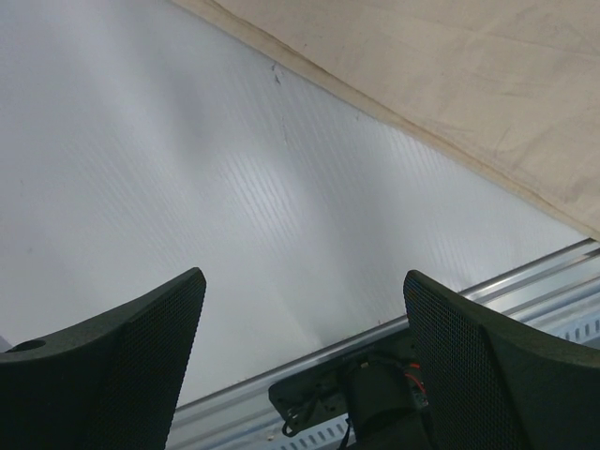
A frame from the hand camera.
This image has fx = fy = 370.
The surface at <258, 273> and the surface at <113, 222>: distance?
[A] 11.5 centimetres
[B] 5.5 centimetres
A
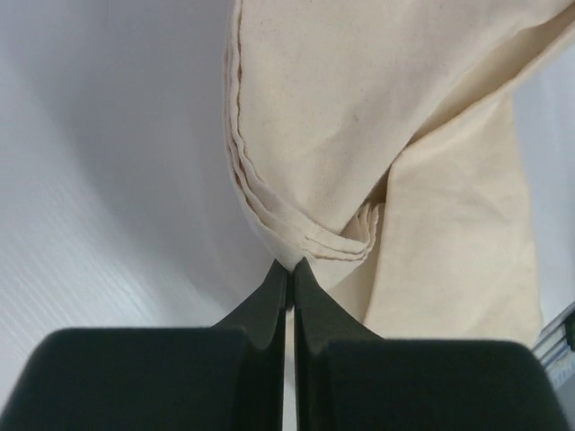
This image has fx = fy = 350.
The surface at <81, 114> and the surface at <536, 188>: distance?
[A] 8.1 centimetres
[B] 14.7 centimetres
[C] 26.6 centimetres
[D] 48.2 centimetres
D
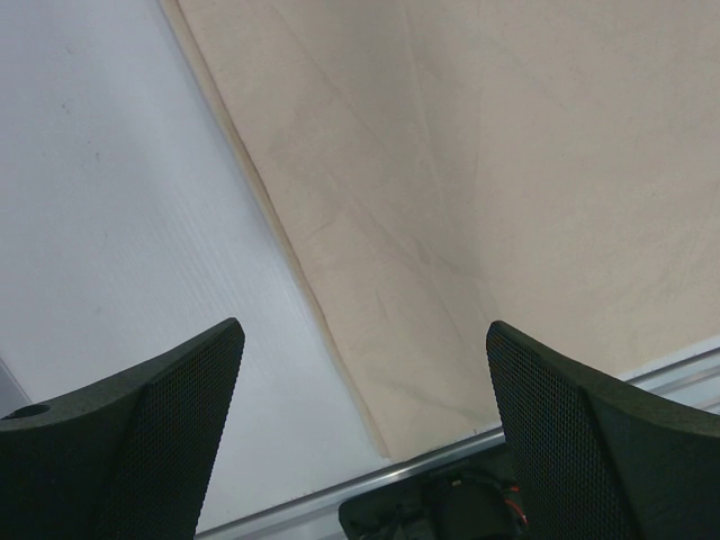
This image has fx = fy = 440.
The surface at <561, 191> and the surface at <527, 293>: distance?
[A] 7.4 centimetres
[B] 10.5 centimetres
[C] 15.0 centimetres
A
